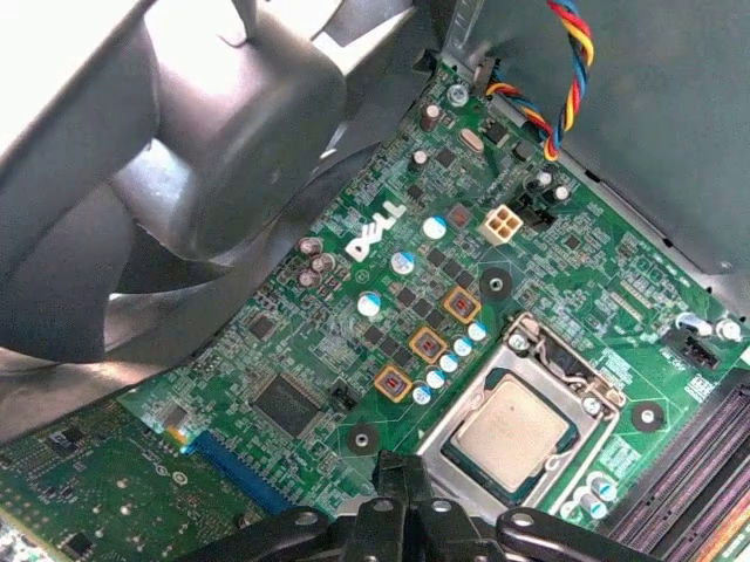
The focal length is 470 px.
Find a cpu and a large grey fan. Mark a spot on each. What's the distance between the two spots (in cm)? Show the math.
Cpu: pixel (510, 425), depth ≈ 16.4 cm
Large grey fan: pixel (177, 176), depth ≈ 5.6 cm
Offset across the image ≈ 9.5 cm
Depth offset = 16.4 - 5.6 = 10.8 cm
Total distance = sqrt(offset across the image^2 + depth offset^2) = sqrt(9.5^2 + 10.8^2) = 14.4 cm
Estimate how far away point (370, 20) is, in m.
0.092
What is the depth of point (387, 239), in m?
0.170
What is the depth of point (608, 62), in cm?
12.6
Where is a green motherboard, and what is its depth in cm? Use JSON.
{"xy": [294, 353], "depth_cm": 17.0}
